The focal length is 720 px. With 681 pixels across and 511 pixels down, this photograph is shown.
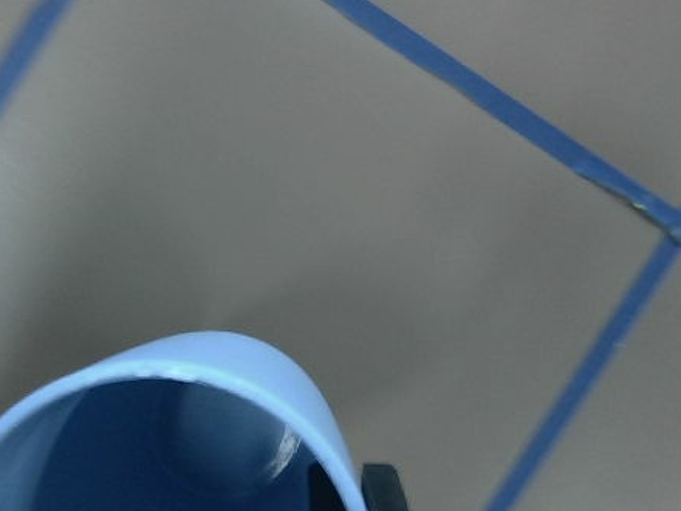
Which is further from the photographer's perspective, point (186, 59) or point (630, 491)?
point (630, 491)

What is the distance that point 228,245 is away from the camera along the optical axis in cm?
25.6

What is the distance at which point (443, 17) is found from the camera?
0.264 m

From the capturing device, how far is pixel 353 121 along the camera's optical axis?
0.857 feet

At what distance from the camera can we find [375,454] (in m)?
0.272

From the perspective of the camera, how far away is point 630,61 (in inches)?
10.97

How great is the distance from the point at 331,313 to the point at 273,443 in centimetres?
5.1

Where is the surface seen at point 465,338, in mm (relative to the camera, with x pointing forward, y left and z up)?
(275, -47, -31)

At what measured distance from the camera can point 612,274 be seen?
28.4 centimetres

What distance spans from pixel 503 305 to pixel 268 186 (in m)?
0.100

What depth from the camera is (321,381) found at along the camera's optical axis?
26.5cm

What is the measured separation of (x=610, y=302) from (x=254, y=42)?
0.167 meters

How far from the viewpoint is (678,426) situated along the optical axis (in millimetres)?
295

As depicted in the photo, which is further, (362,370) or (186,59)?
(362,370)

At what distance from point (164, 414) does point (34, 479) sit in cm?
6.6

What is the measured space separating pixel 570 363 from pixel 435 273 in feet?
0.213

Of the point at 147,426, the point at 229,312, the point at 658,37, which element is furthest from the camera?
the point at 658,37

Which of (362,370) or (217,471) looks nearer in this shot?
(217,471)

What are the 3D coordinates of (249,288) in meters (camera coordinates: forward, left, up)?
(0.259, 0.033, -0.012)

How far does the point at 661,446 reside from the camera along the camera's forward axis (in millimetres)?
294

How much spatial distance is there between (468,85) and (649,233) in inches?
3.62

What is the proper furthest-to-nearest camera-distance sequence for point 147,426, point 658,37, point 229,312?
1. point 658,37
2. point 229,312
3. point 147,426

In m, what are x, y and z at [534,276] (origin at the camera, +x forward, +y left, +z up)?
(0.279, -0.074, -0.008)
